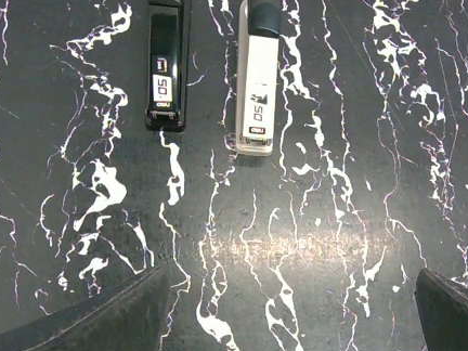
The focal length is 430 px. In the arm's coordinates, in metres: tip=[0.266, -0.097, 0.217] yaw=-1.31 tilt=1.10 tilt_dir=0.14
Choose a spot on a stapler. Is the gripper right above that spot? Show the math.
Stapler: at (257, 82)
Spot straight below the gripper: (235, 301)
Gap right in the picture ≈ 0.006 m
Gap up in the picture ≈ 0.168 m
Picture right, in the arm's axes = (cos(yaw), sin(yaw)) = (cos(-1.31), sin(-1.31)) = (0.258, -0.966)
Picture up, in the arm's axes = (-sin(yaw), cos(yaw)) = (0.966, 0.258)
Move = gap right × picture right + gap up × picture up = 0.006 × (0.258, -0.966) + 0.168 × (0.966, 0.258) = (0.164, 0.038) m
Goal = tip + move = (0.266, -0.097) + (0.164, 0.038) = (0.430, -0.059) m
Distance to move = √(0.164² + 0.038²) = 0.168 m
Lined up (within 0.02 m)? 0.168 ≥ 0.02, so no
